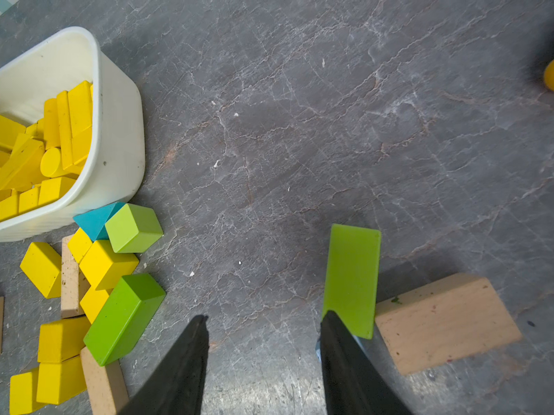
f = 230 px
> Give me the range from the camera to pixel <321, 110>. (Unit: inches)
7.7 in
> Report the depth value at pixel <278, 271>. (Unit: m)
0.184 m
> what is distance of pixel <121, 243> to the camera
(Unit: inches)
7.4 in
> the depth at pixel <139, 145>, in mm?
222 mm
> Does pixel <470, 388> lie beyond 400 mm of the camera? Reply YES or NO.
NO
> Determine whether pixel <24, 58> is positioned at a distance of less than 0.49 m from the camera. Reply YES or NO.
YES
